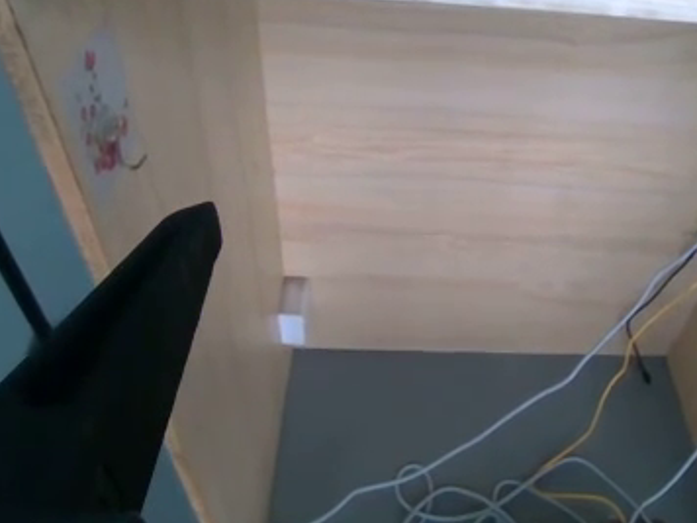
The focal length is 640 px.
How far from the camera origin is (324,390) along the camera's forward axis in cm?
125.5

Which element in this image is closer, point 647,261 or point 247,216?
point 247,216

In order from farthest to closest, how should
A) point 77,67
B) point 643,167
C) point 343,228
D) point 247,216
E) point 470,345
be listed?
point 470,345, point 343,228, point 643,167, point 247,216, point 77,67

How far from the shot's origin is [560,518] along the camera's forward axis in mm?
1096

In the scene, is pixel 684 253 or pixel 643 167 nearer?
pixel 643 167

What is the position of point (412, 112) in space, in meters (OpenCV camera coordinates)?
(0.092, -0.203, 0.888)

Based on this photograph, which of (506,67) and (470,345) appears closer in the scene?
(506,67)

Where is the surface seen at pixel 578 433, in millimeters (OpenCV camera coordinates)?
(435, 325, 1183)

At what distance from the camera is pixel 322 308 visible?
121.2cm

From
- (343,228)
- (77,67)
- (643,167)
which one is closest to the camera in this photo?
(77,67)

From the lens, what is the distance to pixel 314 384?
1.263 meters

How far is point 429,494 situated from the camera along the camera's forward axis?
3.707 ft

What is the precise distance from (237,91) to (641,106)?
54.7 centimetres

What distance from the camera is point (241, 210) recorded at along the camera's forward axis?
2.501 ft

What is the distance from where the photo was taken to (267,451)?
1065mm

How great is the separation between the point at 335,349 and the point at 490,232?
1.394 feet

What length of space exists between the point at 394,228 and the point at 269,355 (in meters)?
0.279

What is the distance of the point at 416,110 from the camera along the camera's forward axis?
88.5cm

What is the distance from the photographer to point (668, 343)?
1243 mm

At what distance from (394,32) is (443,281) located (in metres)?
0.483

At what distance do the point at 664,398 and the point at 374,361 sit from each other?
573 mm

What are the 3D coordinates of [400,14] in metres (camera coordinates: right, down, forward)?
(0.067, -0.301, 0.789)

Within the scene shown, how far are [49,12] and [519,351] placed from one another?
115.8cm
